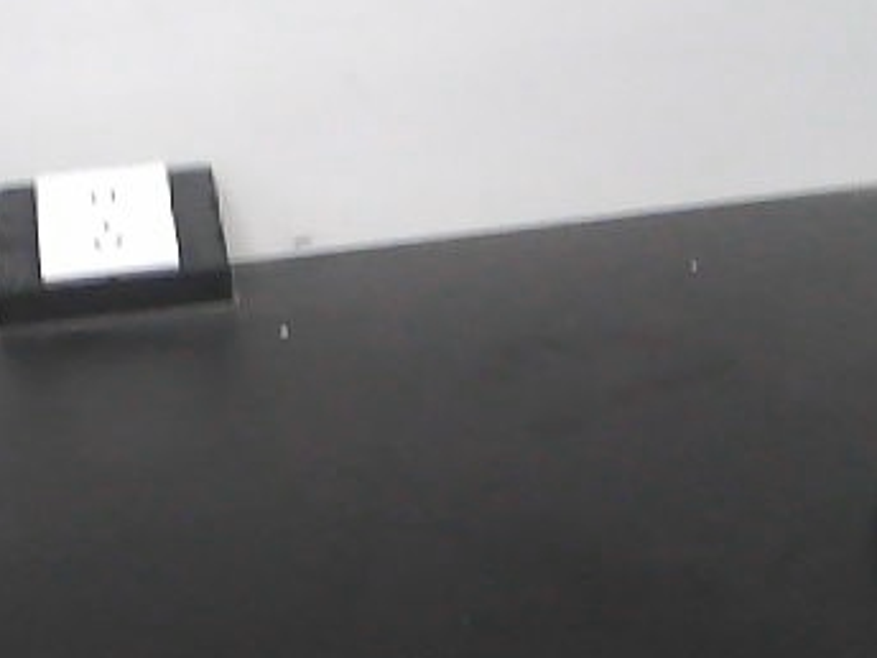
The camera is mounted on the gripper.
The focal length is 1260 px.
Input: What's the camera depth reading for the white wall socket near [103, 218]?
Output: about 77.0 centimeters
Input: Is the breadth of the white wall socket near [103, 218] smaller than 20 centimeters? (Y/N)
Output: Y
